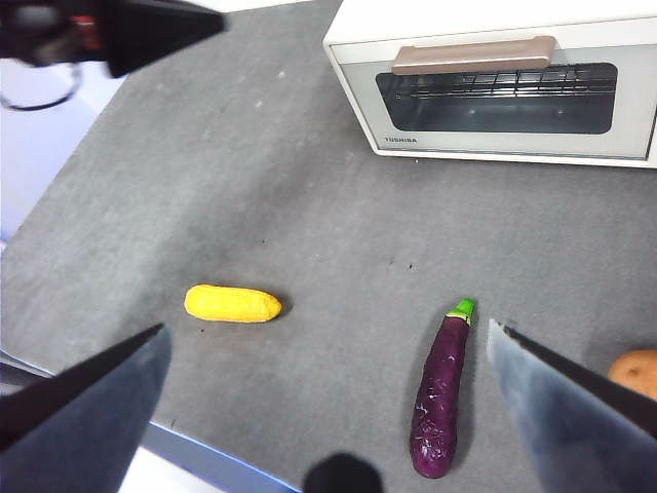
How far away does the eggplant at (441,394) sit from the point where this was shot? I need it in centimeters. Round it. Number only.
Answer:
41
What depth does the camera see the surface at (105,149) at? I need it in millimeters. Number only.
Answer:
894
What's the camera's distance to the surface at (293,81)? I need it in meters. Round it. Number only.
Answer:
0.78
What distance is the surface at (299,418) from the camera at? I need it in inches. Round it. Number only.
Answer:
19
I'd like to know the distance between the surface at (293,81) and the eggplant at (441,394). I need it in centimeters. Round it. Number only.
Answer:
58
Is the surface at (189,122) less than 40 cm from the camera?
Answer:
no
